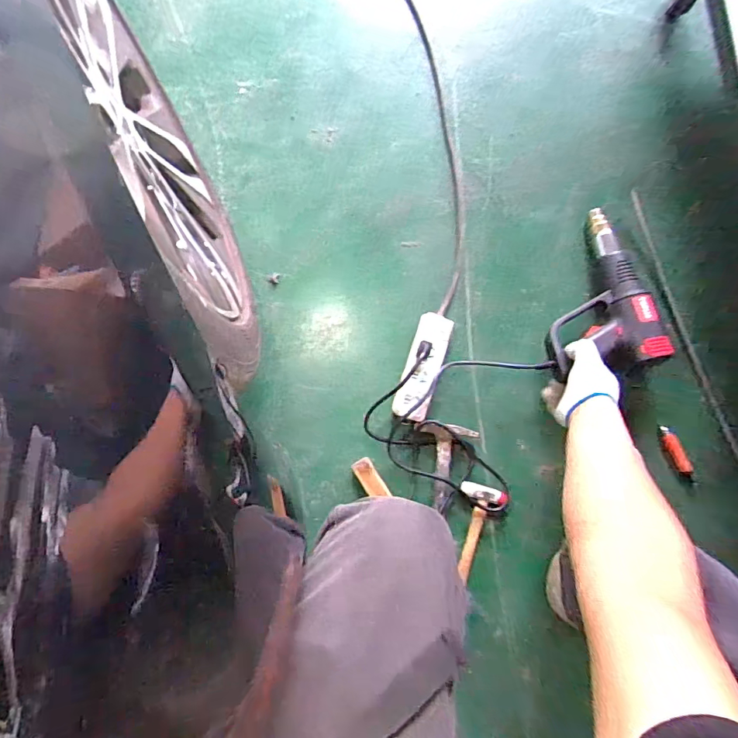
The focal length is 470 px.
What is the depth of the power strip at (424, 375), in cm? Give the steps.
Edge pixels: (442, 315), (407, 419)
Actual size ≈ 17.8 cm
Size in the image = √((442 - 407)² + (419 - 315)²) = 110 px
Distance = focal length · actual size / size in the image = 470 · 17.8 / 110 = 76.1 cm
